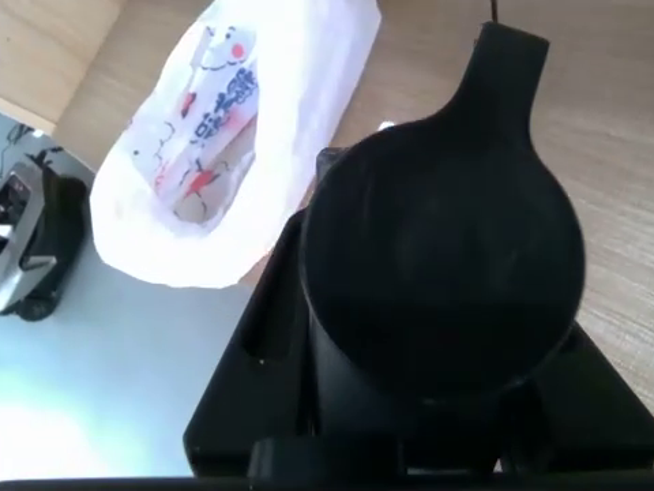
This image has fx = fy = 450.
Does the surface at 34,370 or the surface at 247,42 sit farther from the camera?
The surface at 34,370.
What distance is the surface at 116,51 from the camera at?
28.8 in.
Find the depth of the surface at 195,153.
19.6 in.
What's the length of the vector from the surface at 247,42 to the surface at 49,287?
70.5 in.
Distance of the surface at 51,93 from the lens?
29.2 in.
